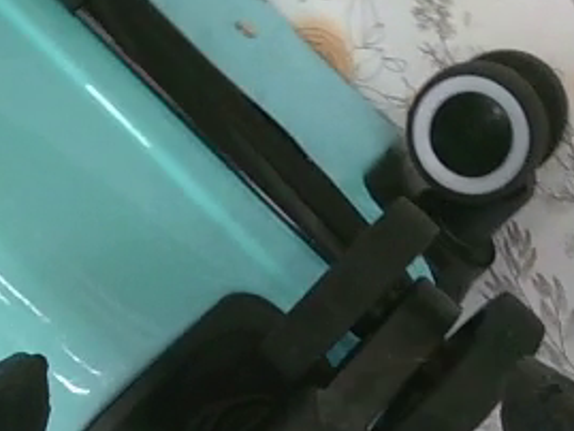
Point <112, 105> and point <436, 26>: distance in cm?
Approximately 16.3 cm.
Tell me how far it is between point <528, 370> and point <397, 52>. Report lengths in cm.
Approximately 25.8 cm.
Is point <513, 184> in excess of 60 cm from the lens? Reply YES or NO.
NO.
Give the 3D distance separating point <513, 184> and point <472, 295>. Report lengths in cm.
Approximately 9.6 cm.
In this picture, how far from the camera is point <436, 26> in cm?
Approximately 36.1 cm.
How far away from the viewer does point <112, 105> sit in cm?
Approximately 25.9 cm.
How far is point <570, 397> from me, looking through this camera in cm?
Approximately 11.7 cm.
